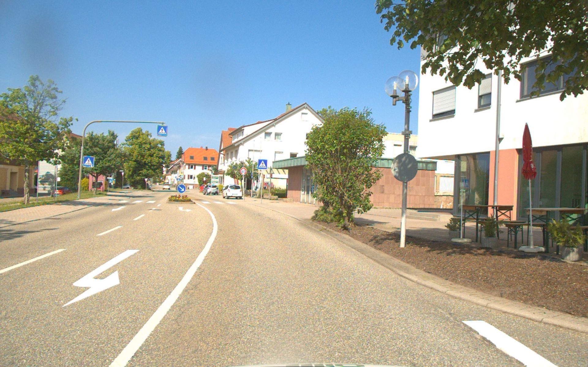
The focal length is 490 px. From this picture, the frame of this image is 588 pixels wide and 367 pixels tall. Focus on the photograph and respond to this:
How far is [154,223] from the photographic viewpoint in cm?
1761

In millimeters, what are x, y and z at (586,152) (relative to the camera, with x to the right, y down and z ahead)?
(8633, -811, 14836)

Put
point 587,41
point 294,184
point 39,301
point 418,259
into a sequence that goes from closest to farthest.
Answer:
point 39,301 → point 587,41 → point 418,259 → point 294,184

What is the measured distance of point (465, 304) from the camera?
6.34 metres

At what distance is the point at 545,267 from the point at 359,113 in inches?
341

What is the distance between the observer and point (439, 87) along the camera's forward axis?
22288 mm

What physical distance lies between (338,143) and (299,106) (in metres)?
55.8

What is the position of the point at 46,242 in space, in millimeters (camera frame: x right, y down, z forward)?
(-5932, 1388, 11626)

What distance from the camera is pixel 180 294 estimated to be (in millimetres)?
6634

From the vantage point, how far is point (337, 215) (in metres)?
17.9

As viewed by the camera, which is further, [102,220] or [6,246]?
[102,220]

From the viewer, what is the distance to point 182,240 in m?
12.7

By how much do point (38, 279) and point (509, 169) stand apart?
51.2 feet

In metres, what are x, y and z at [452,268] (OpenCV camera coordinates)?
(2.56, 1.40, 8.21)

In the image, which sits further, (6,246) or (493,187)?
(493,187)

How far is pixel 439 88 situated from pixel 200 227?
12363 millimetres

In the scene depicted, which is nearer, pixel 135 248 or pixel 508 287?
pixel 508 287

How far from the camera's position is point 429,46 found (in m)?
8.20

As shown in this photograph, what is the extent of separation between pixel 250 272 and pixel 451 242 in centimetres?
502

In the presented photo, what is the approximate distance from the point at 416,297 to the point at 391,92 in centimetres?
548

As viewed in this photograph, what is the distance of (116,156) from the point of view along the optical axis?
48.5 meters

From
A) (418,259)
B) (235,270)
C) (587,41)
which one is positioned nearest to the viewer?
(587,41)

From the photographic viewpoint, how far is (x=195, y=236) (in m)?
13.7
